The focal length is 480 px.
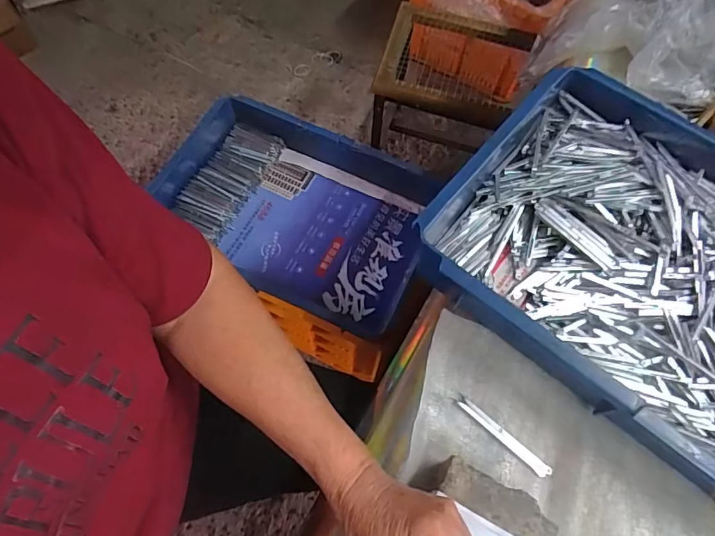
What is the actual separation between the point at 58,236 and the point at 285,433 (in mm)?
194

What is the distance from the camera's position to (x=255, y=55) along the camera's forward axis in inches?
46.76

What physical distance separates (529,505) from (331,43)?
1.172 meters

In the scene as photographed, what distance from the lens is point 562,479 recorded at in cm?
39.0

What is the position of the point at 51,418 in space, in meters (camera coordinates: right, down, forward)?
(-0.145, 0.072, 0.226)

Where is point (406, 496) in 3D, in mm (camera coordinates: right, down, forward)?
(32, 149, 310)

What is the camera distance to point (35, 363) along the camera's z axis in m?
0.213

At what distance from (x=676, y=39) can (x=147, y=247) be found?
61.9 cm

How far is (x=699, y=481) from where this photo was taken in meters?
0.391

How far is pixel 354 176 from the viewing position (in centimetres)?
81.0

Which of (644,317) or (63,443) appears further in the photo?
(644,317)

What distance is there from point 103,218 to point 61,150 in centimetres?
3.7

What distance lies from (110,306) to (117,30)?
46.94 inches

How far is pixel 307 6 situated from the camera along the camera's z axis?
1209mm

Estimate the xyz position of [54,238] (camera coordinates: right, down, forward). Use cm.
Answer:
(-13.8, -1.3, 21.7)

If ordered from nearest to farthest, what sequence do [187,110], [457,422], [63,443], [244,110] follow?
[63,443] → [457,422] → [244,110] → [187,110]

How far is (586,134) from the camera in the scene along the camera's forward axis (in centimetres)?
48.3

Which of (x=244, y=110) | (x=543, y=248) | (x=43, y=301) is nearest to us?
(x=43, y=301)

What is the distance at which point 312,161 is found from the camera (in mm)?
818

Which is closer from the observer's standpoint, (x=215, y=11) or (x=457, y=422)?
(x=457, y=422)

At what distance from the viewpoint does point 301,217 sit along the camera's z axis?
0.777m

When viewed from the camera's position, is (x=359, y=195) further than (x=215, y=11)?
No

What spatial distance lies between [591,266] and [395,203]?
0.402 meters
